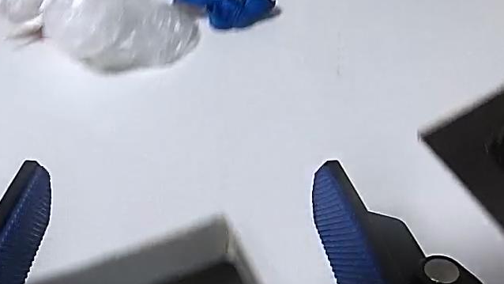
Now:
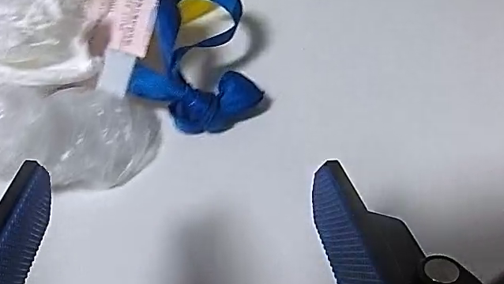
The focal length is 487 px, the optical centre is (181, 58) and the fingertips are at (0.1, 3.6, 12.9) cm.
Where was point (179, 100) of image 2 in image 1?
[214, 2]
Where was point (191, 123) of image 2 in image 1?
[223, 19]
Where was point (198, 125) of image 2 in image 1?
[228, 21]
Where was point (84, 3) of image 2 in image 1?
out of view
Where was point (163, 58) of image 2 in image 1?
out of view
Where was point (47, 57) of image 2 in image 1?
out of view
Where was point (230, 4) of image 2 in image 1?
out of view
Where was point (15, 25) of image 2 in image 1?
out of view
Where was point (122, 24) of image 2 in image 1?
out of view
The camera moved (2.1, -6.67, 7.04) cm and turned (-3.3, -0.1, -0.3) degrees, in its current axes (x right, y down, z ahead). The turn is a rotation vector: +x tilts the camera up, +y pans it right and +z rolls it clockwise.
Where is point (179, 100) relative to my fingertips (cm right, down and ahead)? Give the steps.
Same point in image 1: (214, 2)
Lens distortion: small
With the camera's turn undone = (214, 2) rotated by (3.3, 0.1, 0.3) degrees = (216, -26)
Parallax in y = -26 - 100 = -126 px
Pixels from centre = -26 - 58 = -84 px
Depth = (focal length * move down - pixels from centre * move ahead) / parallax = (487 * (-6.67) - (-84) * 7.04) / (-126) = (-3248.29 - (-591.36)) / (-126) = -2656.93 / (-126) = 21.1 cm
Right of the camera = (x - centre x) * depth / focal length = (179 - 181) * 21.1 / 487 = -0.1 cm
Down from the camera = (y - centre y) * depth / focal length = (100 - 58) * 21.1 / 487 = 1.8 cm
Offset = (right, down, depth) - fingertips = (-0.1, 1.8, 21.1) - (0.1, 3.6, 12.9) = (-0.2, -1.8, 8.2) cm
Between the fingers? no
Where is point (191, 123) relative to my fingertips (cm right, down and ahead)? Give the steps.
Same point in image 1: (223, 19)
Lens distortion: small
With the camera's turn undone = (223, 19) rotated by (3.3, 0.1, 0.3) degrees = (224, -9)
Parallax in y = -9 - 123 = -132 px
Pixels from centre = -9 - 58 = -67 px
Depth = (focal length * move down - pixels from centre * move ahead) / parallax = (487 * (-6.67) - (-67) * 7.04) / (-132) = (-3248.29 - (-471.68)) / (-132) = -2776.61 / (-132) = 21.0 cm
Right of the camera = (x - centre x) * depth / focal length = (191 - 181) * 21.0 / 487 = 0.4 cm
Down from the camera = (y - centre y) * depth / focal length = (123 - 58) * 21.0 / 487 = 2.8 cm
Offset = (right, down, depth) - fingertips = (0.4, 2.8, 21.0) - (0.1, 3.6, 12.9) = (0.3, -0.8, 8.1) cm
Between the fingers? no
